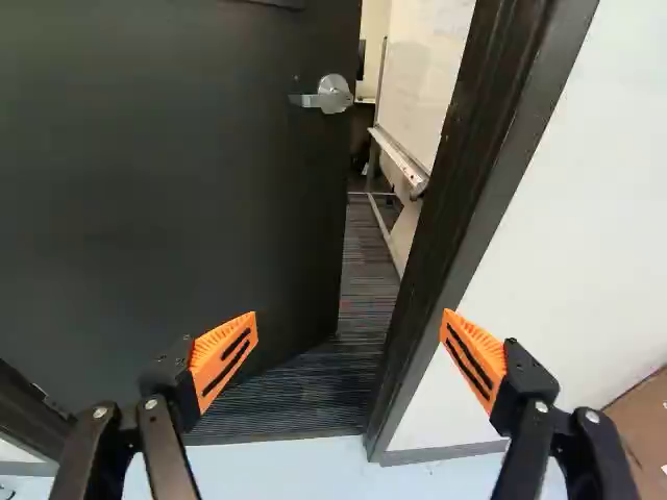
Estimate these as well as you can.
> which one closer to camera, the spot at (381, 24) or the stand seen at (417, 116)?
stand seen at (417, 116)
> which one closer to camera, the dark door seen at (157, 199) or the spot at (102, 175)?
spot at (102, 175)
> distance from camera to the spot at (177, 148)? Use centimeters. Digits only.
50.8
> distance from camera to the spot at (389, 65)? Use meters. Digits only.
1.684
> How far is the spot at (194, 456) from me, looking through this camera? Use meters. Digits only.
0.838
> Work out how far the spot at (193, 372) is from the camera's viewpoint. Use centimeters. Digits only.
11.8
